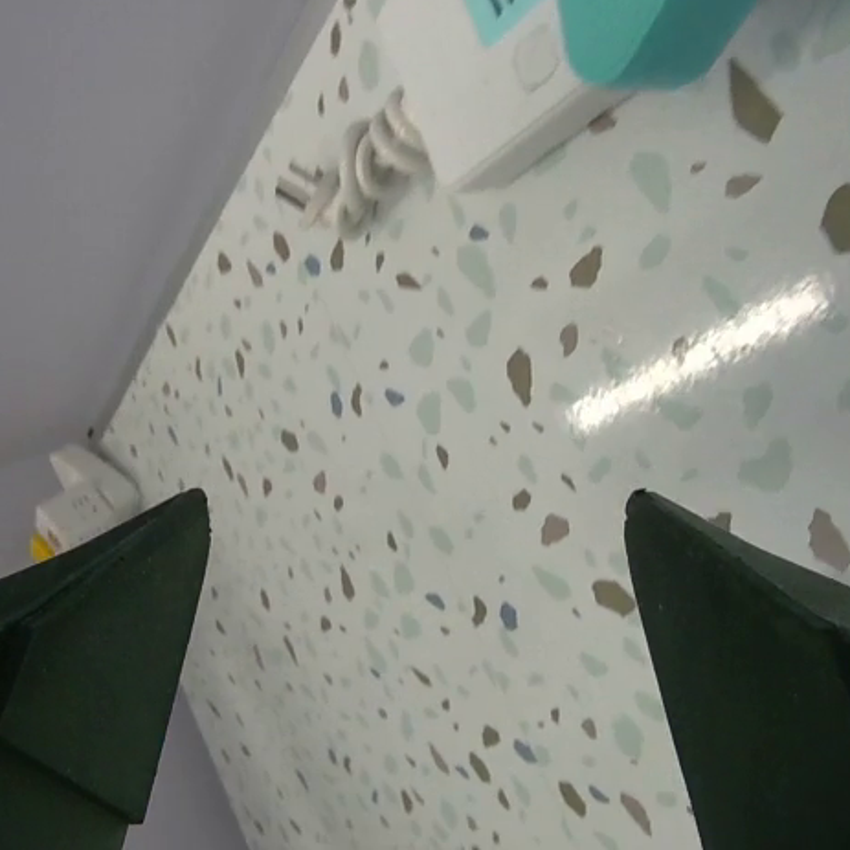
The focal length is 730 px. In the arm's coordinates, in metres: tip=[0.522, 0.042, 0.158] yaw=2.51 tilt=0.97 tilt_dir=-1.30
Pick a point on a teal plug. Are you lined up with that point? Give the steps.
Teal plug: at (641, 28)
Where the gripper would land, going straight down: (745, 380)
Gap right in the image ~ -0.004 m
Gap up in the image ~ 0.097 m
Image right, in the arm's axes = (cos(yaw), sin(yaw)) = (cos(2.51), sin(2.51)) = (-0.807, 0.590)
Image up, in the arm's axes = (-sin(yaw), cos(yaw)) = (-0.590, -0.807)
Move = gap right * image right + gap up * image up = -0.004 * (-0.807, 0.590) + 0.097 * (-0.590, -0.807) = (-0.054, -0.081) m
Target = tip + move = (0.522, 0.042) + (-0.054, -0.081) = (0.468, -0.039) m
Length of the move = sqrt((-0.054)**2 + (-0.081)**2) = 0.097 m
Lined up (within 0.02 m)? 0.097 >= 0.02, so no
